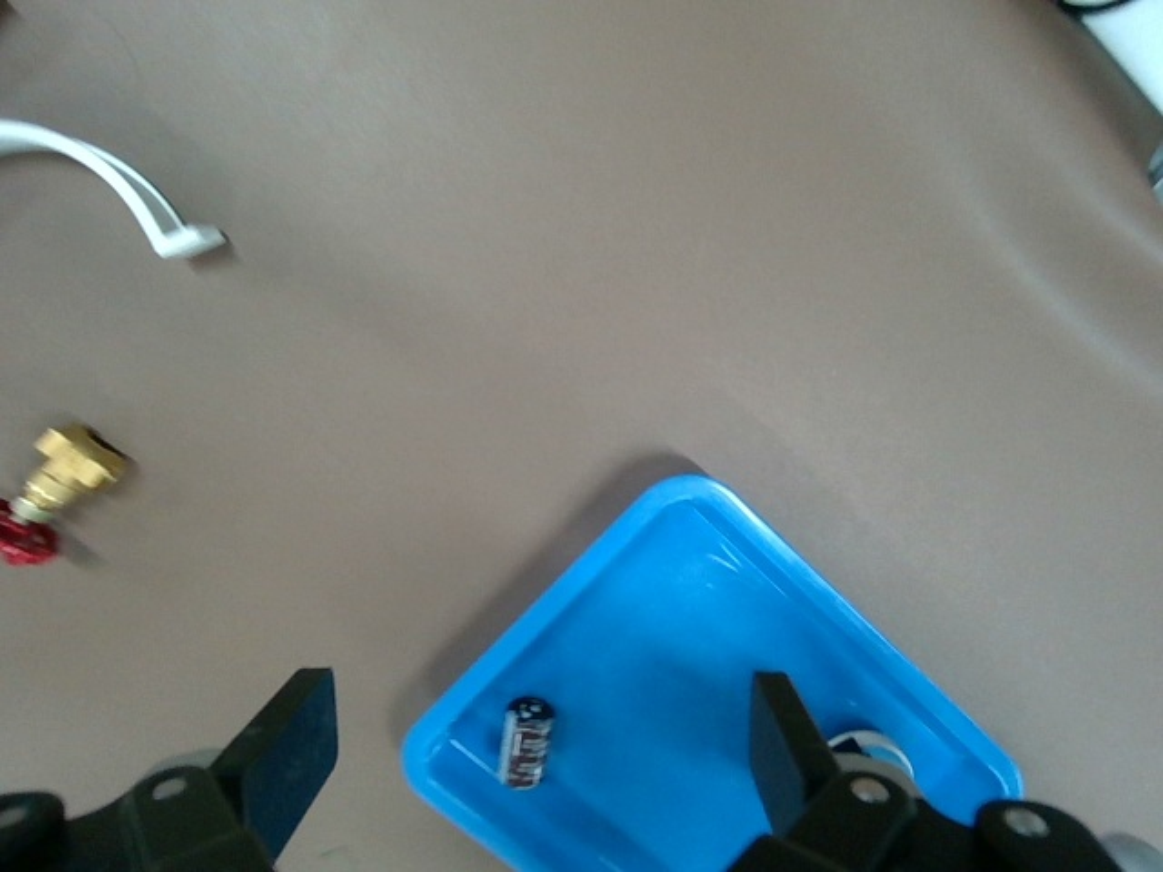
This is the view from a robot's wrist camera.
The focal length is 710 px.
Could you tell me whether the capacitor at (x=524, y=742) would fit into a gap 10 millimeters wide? no
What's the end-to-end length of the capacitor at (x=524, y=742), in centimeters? 5.4 centimeters
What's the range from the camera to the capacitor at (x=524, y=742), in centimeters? 41.9 centimeters
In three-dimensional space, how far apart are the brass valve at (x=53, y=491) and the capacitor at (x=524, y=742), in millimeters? 297 millimeters
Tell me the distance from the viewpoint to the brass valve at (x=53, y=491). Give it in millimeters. 378 millimeters
